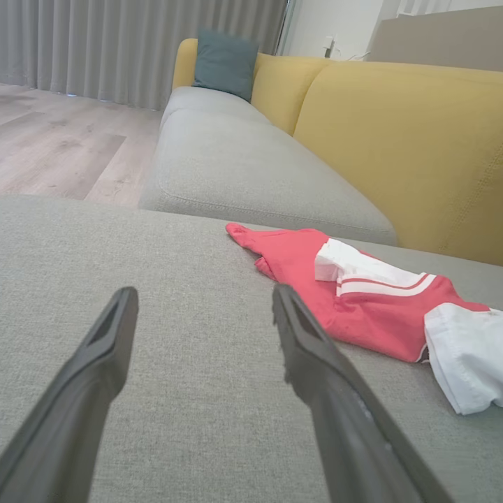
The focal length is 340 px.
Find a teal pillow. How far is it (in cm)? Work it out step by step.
Position in the image: (226, 53)
Endpoints: (197, 57), (252, 72)
Apparent size = √((252 − 197)² + (72 − 57)²) = 57 px
Real size ≈ 42.6 cm
Depth = focal length × real size ÷ apparent size = 340 × 42.6 ÷ 57 = 254.1 cm
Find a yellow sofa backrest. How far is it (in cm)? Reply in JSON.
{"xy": [478, 151], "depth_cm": 62.4}
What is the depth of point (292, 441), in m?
0.22
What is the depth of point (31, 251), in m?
0.34
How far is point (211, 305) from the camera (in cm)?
31.0
